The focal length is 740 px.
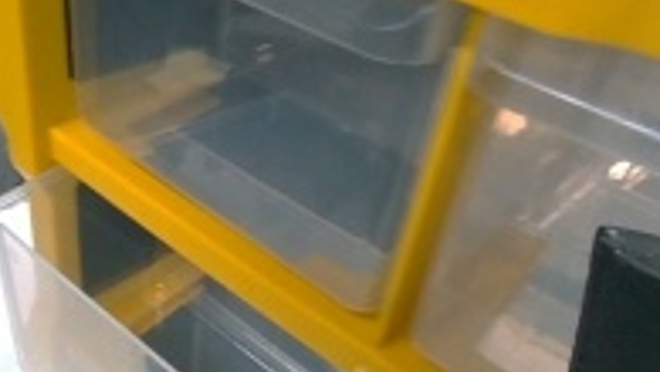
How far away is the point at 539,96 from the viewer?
0.378ft

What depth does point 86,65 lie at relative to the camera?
0.20 metres

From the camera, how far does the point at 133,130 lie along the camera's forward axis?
0.20 meters

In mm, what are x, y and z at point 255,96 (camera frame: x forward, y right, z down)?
(166, -17, -20)

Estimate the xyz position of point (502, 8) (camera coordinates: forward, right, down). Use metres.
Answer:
(0.109, 0.023, -0.025)

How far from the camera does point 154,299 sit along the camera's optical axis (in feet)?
0.95

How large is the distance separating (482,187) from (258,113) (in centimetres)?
5.4

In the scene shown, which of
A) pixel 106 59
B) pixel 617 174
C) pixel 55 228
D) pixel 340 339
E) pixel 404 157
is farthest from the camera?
pixel 55 228

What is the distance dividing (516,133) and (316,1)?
40mm

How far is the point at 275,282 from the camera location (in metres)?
0.18

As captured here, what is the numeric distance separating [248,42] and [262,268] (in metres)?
0.06

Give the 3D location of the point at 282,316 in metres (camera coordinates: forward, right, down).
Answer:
(0.181, -0.012, 0.032)

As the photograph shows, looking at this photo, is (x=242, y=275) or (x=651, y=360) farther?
(x=242, y=275)

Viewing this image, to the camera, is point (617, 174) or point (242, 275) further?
point (242, 275)

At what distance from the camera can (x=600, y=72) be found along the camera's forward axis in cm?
11.0

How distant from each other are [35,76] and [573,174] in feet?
0.48

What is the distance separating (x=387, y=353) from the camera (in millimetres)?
166

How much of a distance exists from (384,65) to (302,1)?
0.068 ft

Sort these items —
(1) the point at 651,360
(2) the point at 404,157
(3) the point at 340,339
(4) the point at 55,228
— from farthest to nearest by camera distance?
(4) the point at 55,228, (3) the point at 340,339, (2) the point at 404,157, (1) the point at 651,360

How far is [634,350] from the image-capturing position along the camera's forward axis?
3.65 inches

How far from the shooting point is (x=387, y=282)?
16.2cm

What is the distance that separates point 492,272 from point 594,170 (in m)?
0.03

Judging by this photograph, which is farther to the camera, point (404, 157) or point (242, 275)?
point (242, 275)
